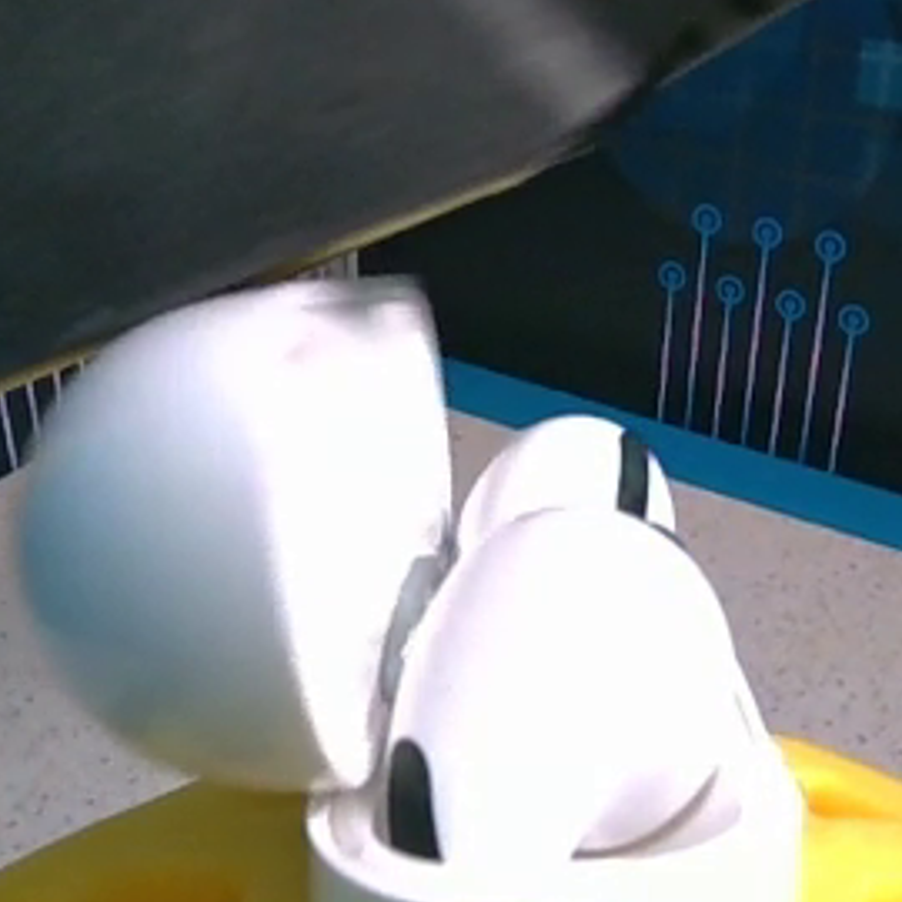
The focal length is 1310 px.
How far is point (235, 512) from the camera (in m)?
0.054
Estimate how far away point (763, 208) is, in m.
0.718
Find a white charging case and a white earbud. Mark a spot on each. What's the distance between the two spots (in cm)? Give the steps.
White charging case: at (242, 479), depth ~ 5.4 cm
White earbud: at (566, 706), depth ~ 5.4 cm
Gap in the image plane ~ 1.6 cm
Depth gap = 5.4 - 5.4 = 0.0 cm
Distance = sqrt(gap in the image plane**2 + depth gap**2) = sqrt(1.6**2 + 0.0**2) = 1.6 cm
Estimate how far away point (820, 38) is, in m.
0.666
